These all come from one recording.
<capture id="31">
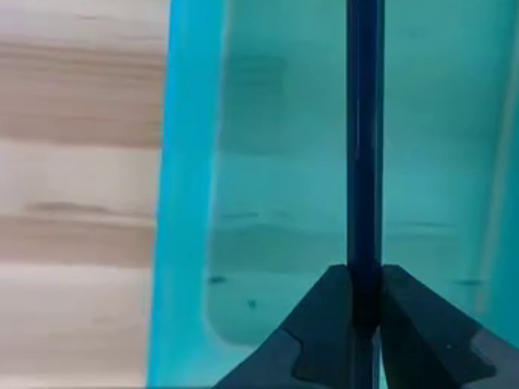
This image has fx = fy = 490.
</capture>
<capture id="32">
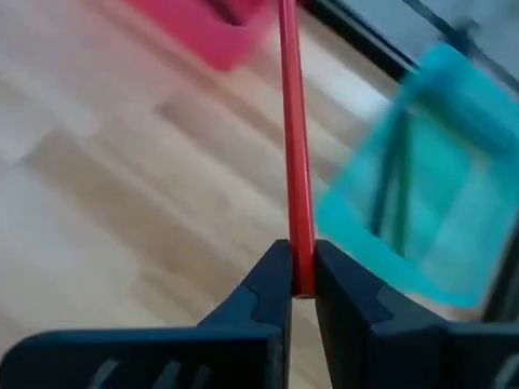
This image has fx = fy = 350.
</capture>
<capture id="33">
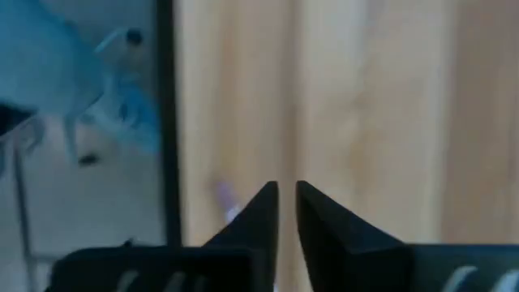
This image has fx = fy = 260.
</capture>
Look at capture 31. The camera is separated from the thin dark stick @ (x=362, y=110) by 3.9 in.
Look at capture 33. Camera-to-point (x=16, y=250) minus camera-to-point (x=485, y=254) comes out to 29.7 in.
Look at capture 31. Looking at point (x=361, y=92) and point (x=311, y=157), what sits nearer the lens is point (x=361, y=92).
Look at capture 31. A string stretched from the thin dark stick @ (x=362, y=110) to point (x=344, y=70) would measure 3.4 in.
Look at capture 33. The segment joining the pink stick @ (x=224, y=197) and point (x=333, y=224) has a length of 5.5 in.
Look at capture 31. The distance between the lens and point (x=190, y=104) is 7.0 in.
